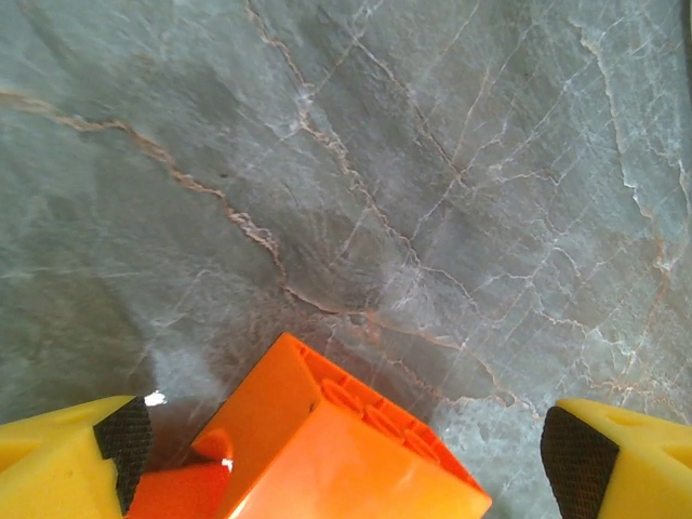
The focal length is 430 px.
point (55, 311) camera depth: 3 inches
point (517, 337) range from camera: 6 inches
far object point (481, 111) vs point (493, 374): point (493, 374)
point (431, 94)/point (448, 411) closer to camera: point (431, 94)
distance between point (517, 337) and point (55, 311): 5 inches
